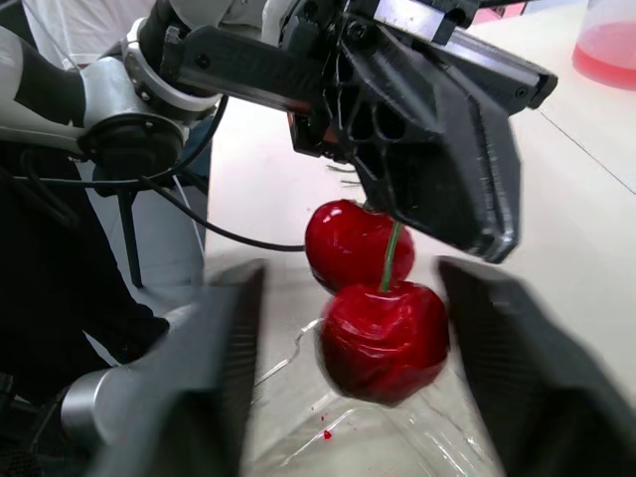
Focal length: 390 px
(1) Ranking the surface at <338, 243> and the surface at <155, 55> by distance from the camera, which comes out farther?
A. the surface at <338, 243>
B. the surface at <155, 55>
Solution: B.
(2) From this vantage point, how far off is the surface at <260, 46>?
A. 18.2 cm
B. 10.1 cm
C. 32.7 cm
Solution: B.
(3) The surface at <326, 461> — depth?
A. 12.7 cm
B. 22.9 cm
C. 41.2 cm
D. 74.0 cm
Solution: B.
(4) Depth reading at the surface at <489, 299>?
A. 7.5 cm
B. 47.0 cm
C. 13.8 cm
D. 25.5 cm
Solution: A.
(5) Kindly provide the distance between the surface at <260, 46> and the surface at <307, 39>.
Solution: 1.2 cm
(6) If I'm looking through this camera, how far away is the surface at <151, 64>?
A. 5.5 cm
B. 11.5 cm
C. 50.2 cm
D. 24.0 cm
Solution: D.
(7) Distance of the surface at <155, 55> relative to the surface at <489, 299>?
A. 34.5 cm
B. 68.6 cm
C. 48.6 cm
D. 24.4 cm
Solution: D.
